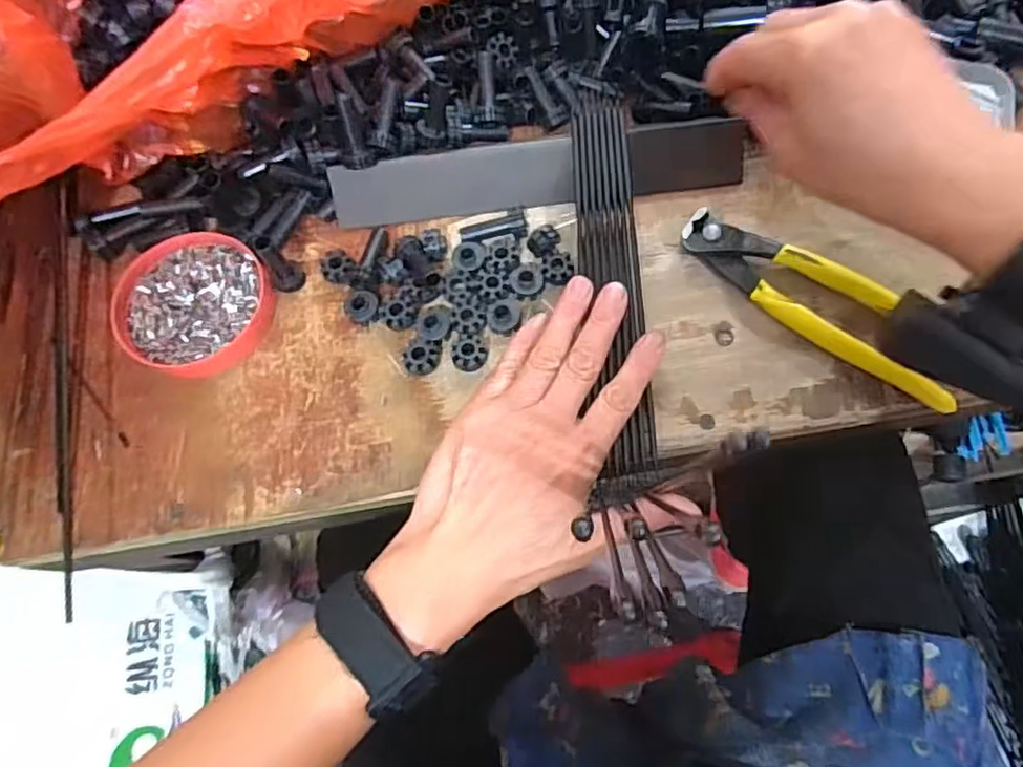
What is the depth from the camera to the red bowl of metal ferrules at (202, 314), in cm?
36.8
